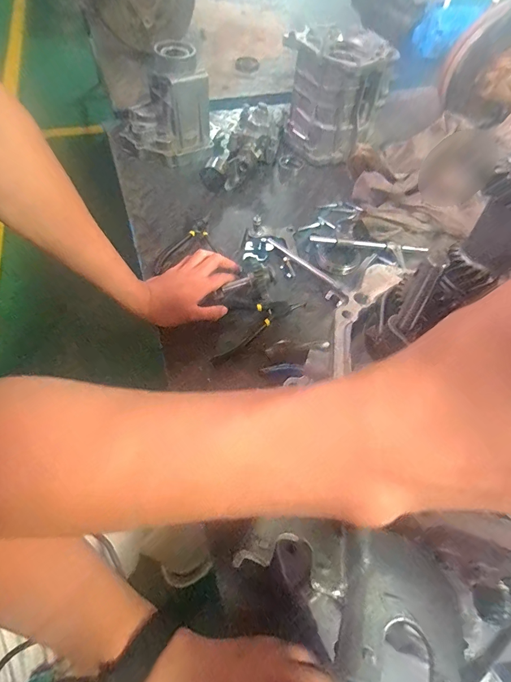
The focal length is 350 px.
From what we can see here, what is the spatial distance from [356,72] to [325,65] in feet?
0.180

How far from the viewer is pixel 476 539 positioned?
18.4cm

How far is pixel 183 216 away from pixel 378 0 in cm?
92.7

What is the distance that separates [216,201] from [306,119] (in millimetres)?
247

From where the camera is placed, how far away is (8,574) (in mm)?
280

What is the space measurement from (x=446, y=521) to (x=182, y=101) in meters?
0.710

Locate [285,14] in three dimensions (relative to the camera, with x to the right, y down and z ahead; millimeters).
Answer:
(92, -1017, 1102)

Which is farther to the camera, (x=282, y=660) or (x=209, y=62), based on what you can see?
(x=209, y=62)

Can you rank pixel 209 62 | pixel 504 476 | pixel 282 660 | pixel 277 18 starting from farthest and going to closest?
pixel 277 18
pixel 209 62
pixel 282 660
pixel 504 476

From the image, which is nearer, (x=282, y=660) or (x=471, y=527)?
(x=471, y=527)

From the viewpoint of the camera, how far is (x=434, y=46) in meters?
0.937

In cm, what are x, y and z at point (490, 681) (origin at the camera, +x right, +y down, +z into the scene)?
(17.1, 24.7, 25.7)

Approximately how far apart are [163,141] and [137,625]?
28.37 inches

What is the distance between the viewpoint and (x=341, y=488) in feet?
0.412

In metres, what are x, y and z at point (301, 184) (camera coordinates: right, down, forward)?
(0.091, -0.308, 0.697)

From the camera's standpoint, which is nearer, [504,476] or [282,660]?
[504,476]

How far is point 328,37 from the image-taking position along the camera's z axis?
2.102 ft

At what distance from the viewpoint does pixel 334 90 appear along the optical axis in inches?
25.04

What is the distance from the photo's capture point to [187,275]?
0.507 metres

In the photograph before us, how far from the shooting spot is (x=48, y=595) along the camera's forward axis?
27.6 cm

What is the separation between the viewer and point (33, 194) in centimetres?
31.7

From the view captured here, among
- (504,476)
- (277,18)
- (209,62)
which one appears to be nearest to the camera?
(504,476)

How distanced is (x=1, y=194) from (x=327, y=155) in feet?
1.974
